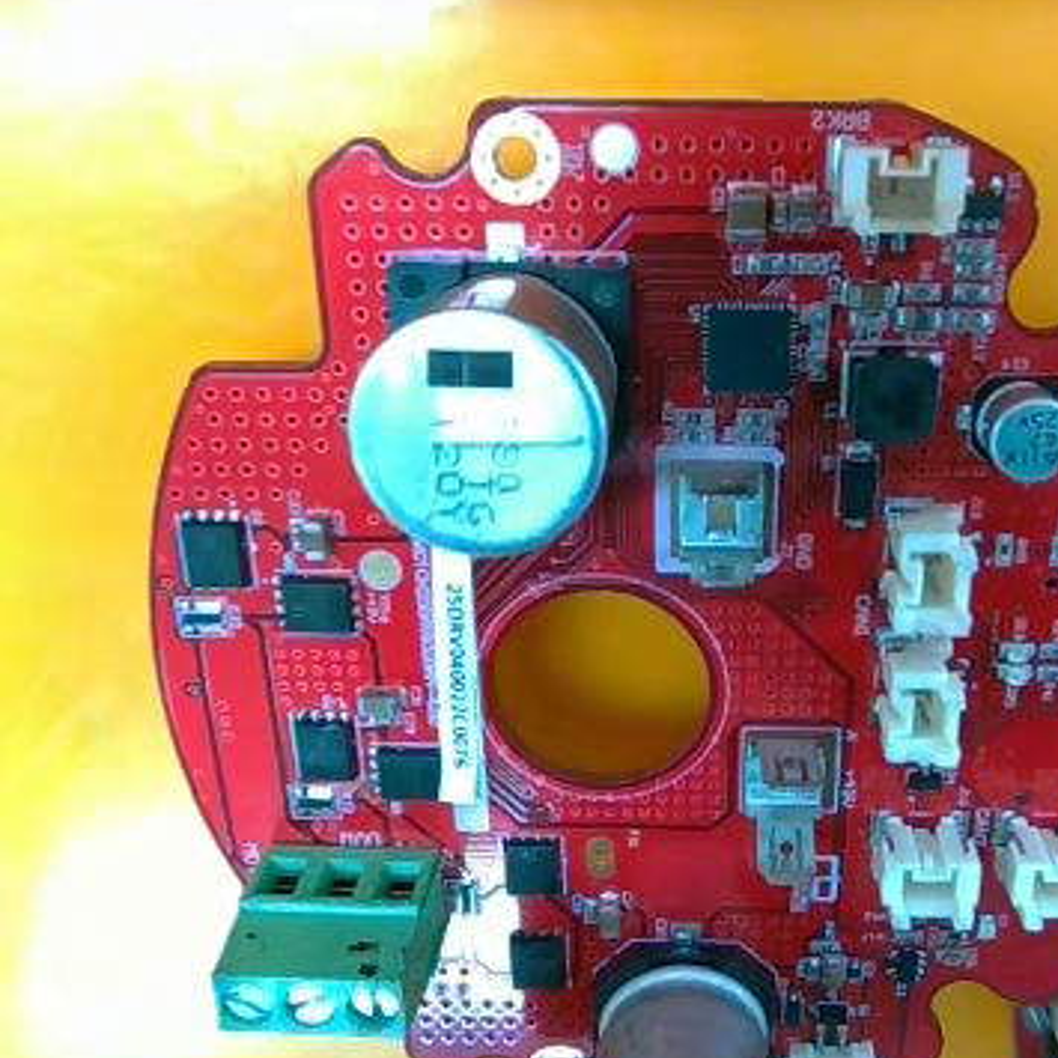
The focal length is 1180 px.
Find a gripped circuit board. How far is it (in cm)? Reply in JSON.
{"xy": [955, 633], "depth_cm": 9.7}
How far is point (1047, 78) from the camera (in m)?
0.10
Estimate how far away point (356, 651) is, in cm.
10.1
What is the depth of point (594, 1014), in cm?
11.3
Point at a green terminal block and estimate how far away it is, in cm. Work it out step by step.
Pixel: (305, 940)
Edges: (325, 1035), (335, 851)
Apparent size = √((335 − 325)² + (1035 − 851)²) = 184 px
True size ≈ 1.6 cm
Depth = focal length × true size ÷ apparent size = 1180 × 1.6 ÷ 184 = 10.3 cm
